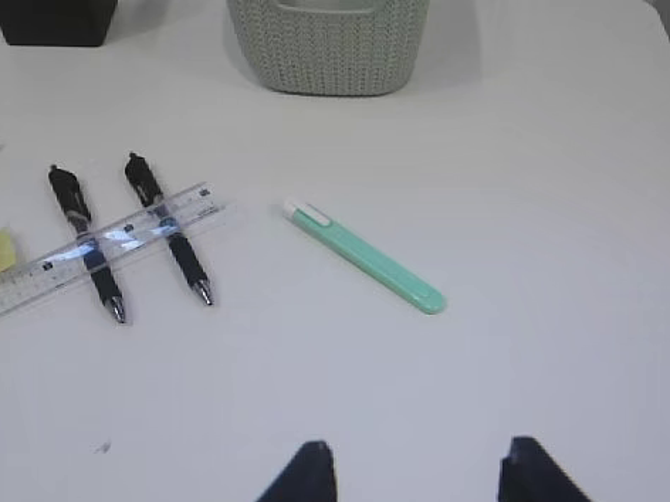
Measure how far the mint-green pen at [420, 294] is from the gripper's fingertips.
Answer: 30.0 centimetres.
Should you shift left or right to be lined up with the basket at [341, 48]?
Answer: Left.
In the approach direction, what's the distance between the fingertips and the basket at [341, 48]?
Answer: 44.0 centimetres.
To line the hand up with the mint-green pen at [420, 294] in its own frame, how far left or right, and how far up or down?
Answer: Right 0.9 centimetres, down 9.0 centimetres.
